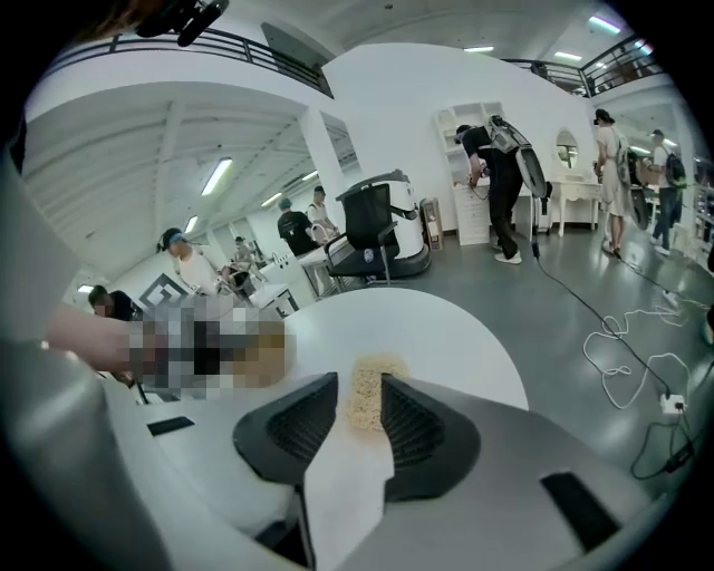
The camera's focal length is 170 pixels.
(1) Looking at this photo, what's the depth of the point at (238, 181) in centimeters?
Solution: 291 centimeters.
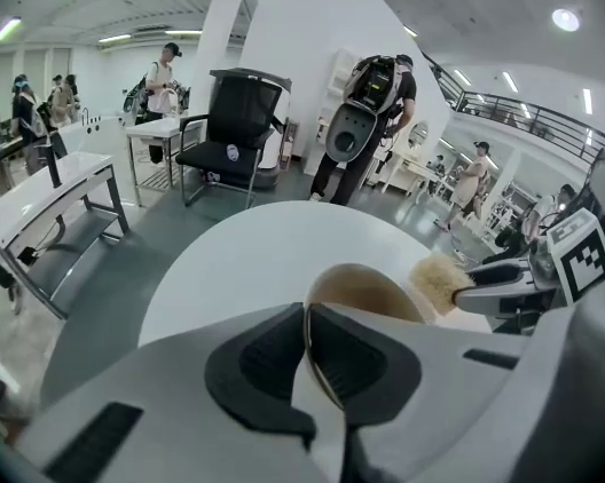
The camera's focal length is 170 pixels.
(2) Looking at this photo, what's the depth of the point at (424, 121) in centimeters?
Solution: 244 centimeters.
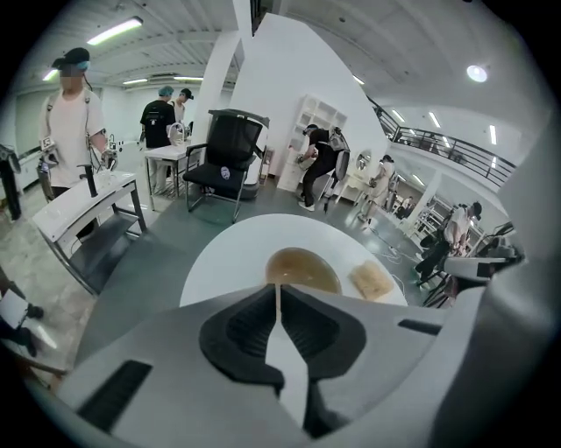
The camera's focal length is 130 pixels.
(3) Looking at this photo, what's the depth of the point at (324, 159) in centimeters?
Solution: 186 centimeters.
